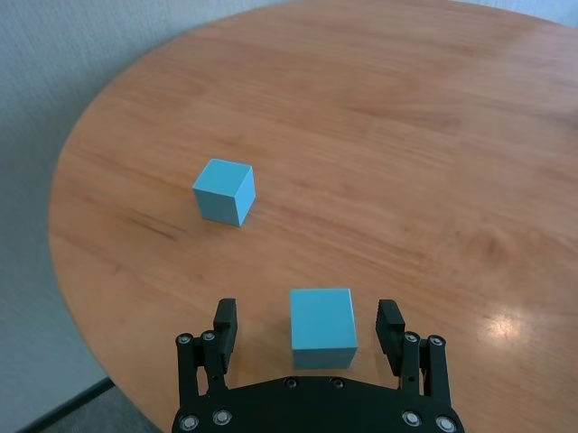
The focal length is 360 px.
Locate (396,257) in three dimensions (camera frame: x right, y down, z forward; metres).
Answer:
(0.071, 0.024, 0.223)

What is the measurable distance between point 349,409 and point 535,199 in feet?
0.756

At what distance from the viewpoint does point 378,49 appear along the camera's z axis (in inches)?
15.96

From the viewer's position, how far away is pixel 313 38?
1.405ft

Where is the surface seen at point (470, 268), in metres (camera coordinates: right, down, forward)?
(0.114, 0.030, 0.217)

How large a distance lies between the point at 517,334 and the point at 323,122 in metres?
0.217

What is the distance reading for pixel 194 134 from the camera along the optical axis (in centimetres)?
31.3

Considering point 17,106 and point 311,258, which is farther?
point 17,106

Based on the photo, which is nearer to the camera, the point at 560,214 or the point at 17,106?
the point at 560,214

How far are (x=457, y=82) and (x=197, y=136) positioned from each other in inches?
10.34

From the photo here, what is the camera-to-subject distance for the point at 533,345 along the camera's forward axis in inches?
7.27

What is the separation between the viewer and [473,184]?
0.862 ft

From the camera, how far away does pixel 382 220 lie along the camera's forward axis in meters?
0.243

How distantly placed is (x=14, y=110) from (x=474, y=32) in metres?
0.553

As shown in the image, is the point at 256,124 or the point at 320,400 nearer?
the point at 320,400

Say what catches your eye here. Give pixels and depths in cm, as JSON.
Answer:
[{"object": "blue block", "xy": [322, 327], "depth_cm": 16.1}]

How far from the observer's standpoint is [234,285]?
0.214 meters

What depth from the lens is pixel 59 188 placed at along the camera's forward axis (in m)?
0.274
